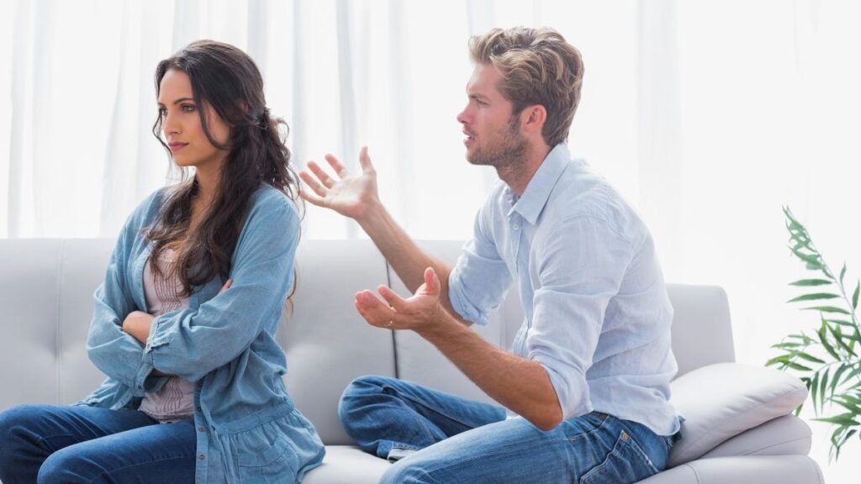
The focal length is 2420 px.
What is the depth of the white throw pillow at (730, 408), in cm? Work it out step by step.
Endpoints: (670, 458), (807, 391)
True span ≈ 26.2 cm
Span in the image = √((807 - 670)² + (458 - 391)²) = 153 px
Depth = focal length · true span / span in the image = 2420 · 26.2 / 153 = 414.4 cm
